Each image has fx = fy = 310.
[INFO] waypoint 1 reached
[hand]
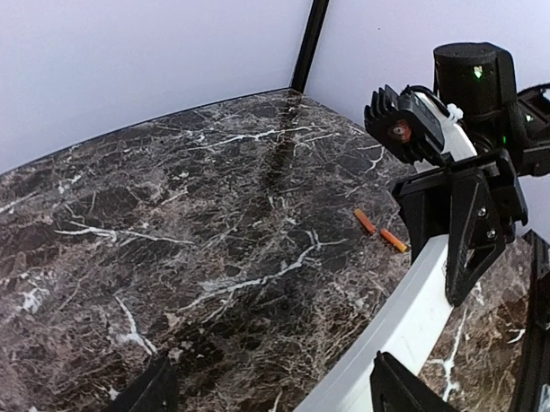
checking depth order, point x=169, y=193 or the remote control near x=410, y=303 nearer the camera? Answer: remote control near x=410, y=303
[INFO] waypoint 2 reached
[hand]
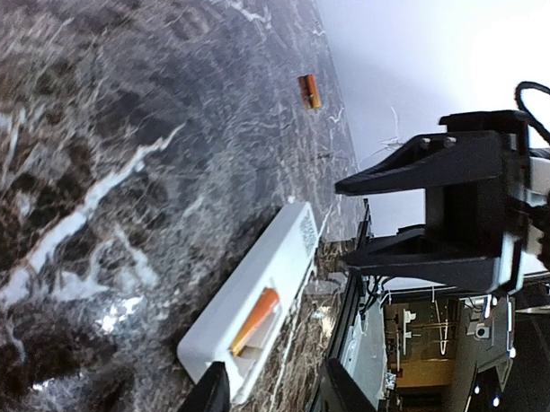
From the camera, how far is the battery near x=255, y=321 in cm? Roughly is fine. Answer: 13
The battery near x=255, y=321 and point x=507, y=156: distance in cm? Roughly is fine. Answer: 15
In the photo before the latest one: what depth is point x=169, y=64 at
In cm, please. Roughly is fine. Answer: 51
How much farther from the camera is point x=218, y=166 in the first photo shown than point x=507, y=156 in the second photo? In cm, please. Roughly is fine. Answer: 33
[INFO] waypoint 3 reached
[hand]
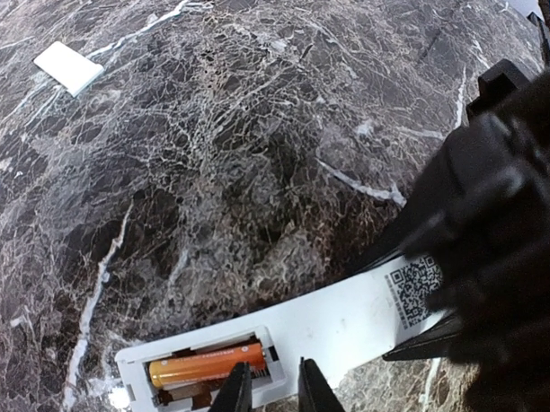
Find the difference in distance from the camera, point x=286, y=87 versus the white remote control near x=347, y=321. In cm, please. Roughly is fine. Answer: 6
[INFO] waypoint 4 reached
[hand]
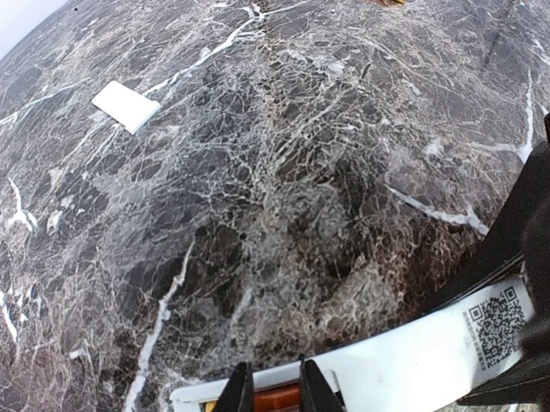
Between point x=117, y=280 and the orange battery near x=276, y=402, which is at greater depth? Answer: point x=117, y=280
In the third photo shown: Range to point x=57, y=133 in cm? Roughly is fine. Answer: 14
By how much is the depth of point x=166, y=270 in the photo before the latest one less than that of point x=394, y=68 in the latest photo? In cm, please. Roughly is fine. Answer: 5
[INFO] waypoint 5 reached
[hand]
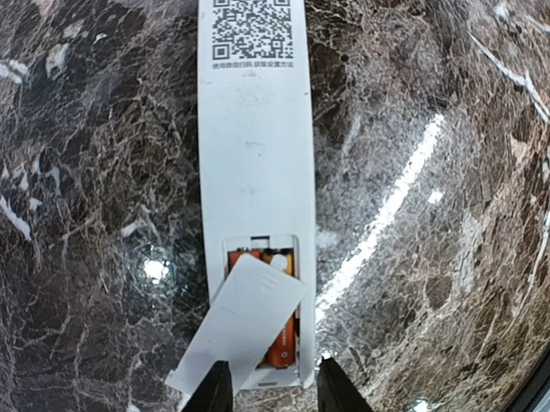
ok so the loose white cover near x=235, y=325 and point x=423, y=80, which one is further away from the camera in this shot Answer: point x=423, y=80
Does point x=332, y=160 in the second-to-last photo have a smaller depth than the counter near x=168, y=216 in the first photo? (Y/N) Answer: Y
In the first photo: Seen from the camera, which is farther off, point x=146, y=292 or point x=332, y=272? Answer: point x=332, y=272
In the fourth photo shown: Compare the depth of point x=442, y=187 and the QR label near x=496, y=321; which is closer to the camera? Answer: QR label near x=496, y=321
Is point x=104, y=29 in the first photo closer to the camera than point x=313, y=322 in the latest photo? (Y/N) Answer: N
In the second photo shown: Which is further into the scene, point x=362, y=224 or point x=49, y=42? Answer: point x=362, y=224
